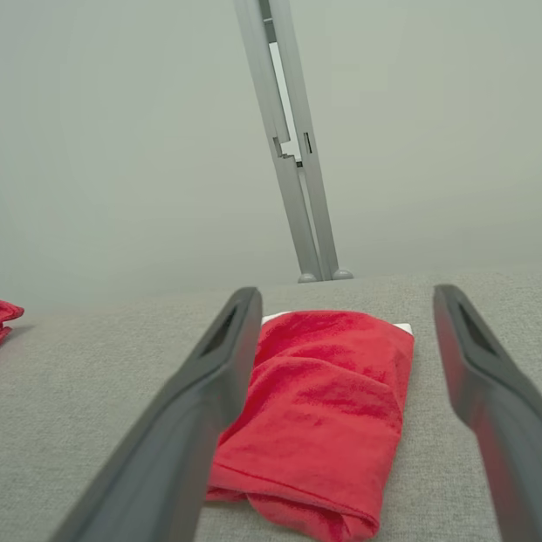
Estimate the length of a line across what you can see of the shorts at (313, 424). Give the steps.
Physical size ~ 14.4 cm
Edge pixels: (288, 527), (342, 310)
Size in the image = sqrt((342 - 288)**2 + (527 - 310)**2) = 224 px
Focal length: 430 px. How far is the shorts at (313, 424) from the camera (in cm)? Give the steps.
Depth = focal length * physical size / size in the image = 430 * 14.4 / 224 = 27.6 cm
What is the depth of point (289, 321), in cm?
31.6
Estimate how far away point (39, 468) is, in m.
0.30
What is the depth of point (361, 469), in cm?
22.7
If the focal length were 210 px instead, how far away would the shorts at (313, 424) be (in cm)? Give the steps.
Depth = focal length * physical size / size in the image = 210 * 14.4 / 224 = 13.5 cm
